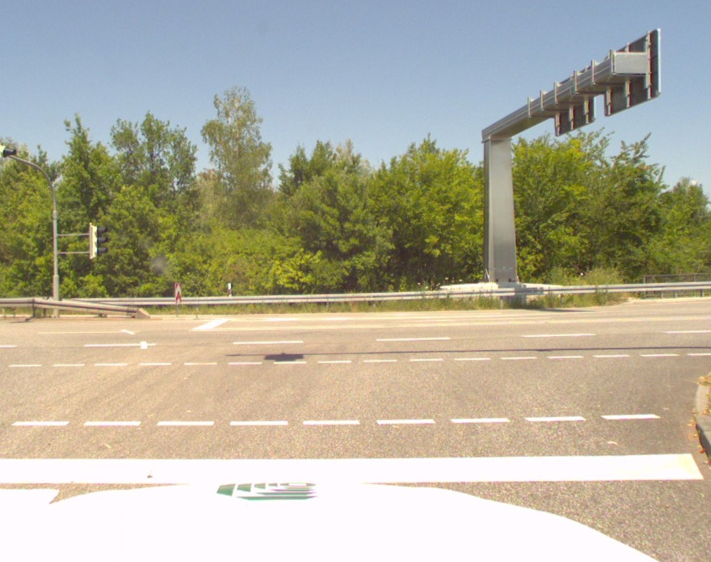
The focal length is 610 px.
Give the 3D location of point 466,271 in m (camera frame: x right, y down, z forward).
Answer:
(6.03, -0.53, 35.63)

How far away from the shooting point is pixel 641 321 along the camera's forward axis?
16.5 meters

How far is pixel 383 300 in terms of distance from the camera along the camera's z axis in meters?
28.8

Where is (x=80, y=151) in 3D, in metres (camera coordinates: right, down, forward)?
(-14.56, -6.75, 30.00)

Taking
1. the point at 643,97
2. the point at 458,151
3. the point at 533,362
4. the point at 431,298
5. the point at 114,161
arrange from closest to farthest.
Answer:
1. the point at 533,362
2. the point at 643,97
3. the point at 431,298
4. the point at 458,151
5. the point at 114,161

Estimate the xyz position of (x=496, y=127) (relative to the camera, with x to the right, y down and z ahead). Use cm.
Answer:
(609, -672, 2798)

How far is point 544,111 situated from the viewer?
2418cm

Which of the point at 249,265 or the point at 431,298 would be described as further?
the point at 249,265

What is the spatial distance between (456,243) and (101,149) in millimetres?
22112

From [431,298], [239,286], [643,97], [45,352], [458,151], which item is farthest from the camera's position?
[458,151]

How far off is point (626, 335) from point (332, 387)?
297 inches

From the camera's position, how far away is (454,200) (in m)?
29.6

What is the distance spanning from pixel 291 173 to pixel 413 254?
818 cm

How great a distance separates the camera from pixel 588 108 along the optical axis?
22953mm

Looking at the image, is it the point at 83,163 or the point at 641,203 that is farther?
the point at 641,203

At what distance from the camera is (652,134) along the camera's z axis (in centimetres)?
3458

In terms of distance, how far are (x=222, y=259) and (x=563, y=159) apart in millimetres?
18564

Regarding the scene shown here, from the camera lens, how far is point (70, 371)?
8.36 m

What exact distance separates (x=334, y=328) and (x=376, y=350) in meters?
5.04

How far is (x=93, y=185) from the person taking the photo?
99.7 feet

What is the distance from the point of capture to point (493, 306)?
26609mm

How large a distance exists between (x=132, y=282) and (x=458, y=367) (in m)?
24.2

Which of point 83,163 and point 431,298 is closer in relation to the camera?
point 431,298
